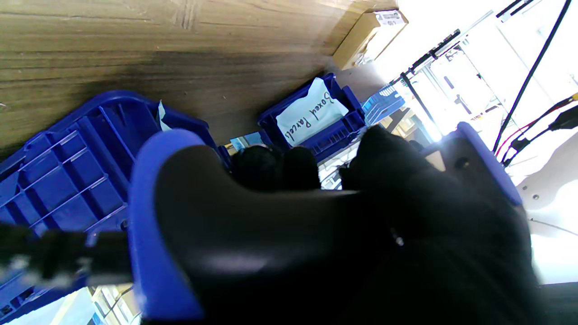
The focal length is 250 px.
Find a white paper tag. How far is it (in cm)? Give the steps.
Location: (316, 111)
Endpoints: (284, 135), (330, 96)
Apparent span = √((330 - 284)² + (135 - 96)²) = 60 px
Physical span ≈ 12.2 cm
Depth = focal length × physical span / apparent span = 250 × 12.2 / 60 = 50.8 cm
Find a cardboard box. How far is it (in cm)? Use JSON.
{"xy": [380, 25], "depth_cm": 40.0}
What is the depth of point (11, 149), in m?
0.243
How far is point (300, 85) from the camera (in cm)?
52.2
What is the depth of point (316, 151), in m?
0.495
